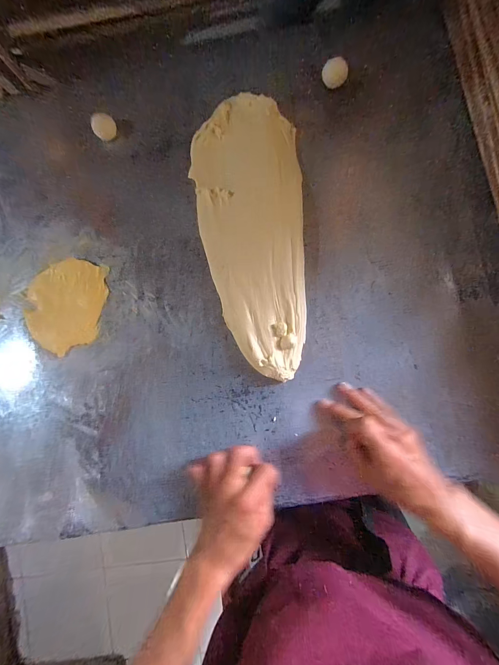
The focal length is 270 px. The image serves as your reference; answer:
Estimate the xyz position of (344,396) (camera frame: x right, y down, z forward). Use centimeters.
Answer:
(11.6, 7.8, 33.5)

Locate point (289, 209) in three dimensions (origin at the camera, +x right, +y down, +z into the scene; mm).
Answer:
(50, -158, 352)

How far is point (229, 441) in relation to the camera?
0.35m

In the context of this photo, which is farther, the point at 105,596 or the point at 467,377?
the point at 105,596

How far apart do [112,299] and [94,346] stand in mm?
68

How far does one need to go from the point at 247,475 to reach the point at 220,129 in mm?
441

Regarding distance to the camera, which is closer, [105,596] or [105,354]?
[105,354]

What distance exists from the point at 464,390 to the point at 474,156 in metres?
0.29

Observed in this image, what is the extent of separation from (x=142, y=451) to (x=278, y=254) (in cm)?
31.2

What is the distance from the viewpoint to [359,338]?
0.35 metres

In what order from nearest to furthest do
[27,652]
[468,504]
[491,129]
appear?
[468,504], [491,129], [27,652]

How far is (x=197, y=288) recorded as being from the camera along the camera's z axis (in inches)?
14.73

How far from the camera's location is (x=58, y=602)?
1.35 m

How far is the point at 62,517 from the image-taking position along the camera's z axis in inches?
14.09

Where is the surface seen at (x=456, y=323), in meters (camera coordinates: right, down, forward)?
(0.259, -0.011, 0.344)

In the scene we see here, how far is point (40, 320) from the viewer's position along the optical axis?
367mm

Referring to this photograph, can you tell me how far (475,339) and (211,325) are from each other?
336 mm

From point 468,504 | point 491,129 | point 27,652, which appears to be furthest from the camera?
point 27,652

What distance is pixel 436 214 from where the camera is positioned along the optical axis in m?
0.35

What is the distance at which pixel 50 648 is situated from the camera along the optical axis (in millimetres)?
1293

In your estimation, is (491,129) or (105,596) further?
(105,596)

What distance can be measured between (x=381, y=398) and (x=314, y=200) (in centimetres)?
27.3

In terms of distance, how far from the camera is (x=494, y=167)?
0.34m
